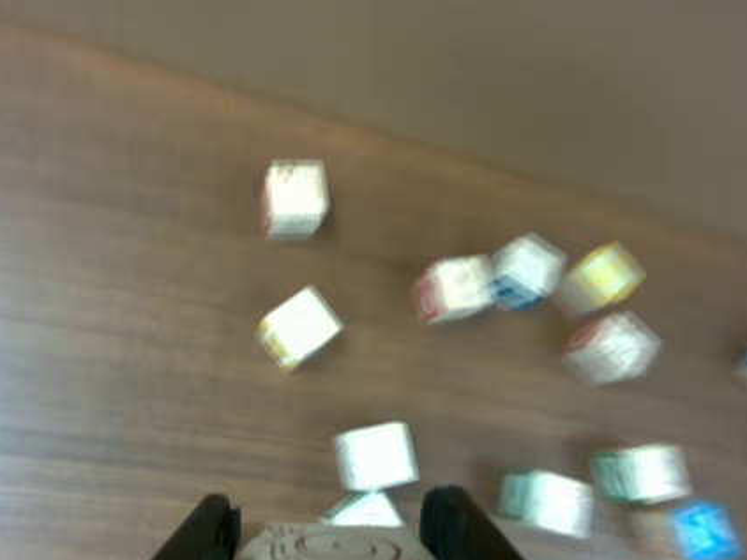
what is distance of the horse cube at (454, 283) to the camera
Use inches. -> I'd say 13 in.
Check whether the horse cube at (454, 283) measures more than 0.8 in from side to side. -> yes
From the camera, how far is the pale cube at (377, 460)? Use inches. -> Maybe 12 in.
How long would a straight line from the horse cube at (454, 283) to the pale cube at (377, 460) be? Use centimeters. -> Somewhere around 11 cm.
